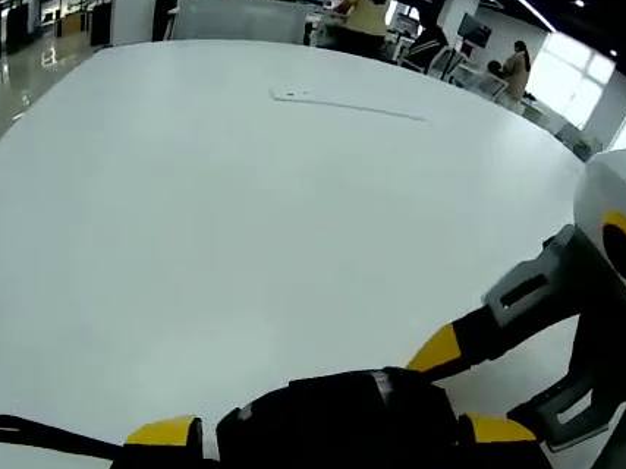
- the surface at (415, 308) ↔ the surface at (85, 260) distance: 238mm
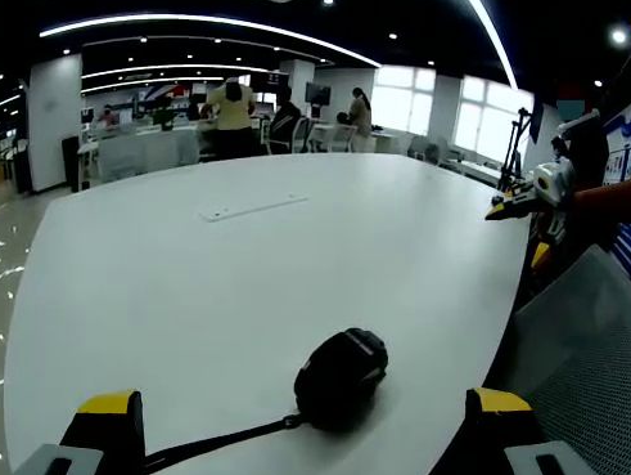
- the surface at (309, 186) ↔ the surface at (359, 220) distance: 277mm
